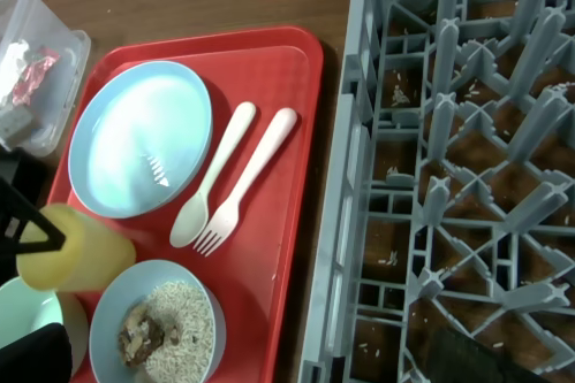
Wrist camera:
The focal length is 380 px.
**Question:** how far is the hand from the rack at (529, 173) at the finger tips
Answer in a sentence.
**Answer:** The rack at (529, 173) sits 10.5 inches from the gripper's fingertips.

